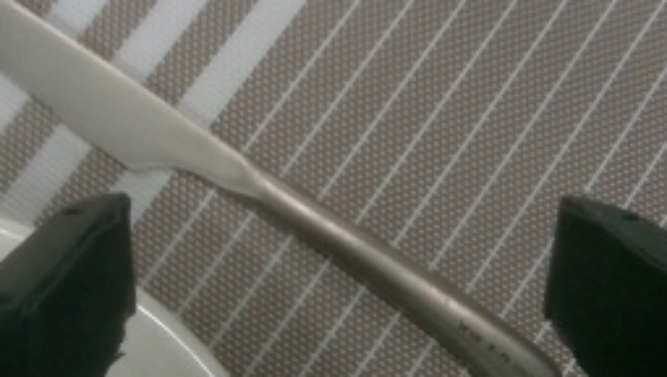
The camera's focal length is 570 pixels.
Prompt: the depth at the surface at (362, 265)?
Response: around 0.164 m

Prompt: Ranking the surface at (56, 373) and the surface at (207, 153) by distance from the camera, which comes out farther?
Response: the surface at (207, 153)

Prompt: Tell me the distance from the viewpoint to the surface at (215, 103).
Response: around 0.164 m

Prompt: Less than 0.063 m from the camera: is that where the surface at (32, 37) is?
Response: no

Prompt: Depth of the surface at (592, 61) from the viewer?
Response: around 0.184 m

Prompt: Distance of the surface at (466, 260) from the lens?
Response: around 0.173 m

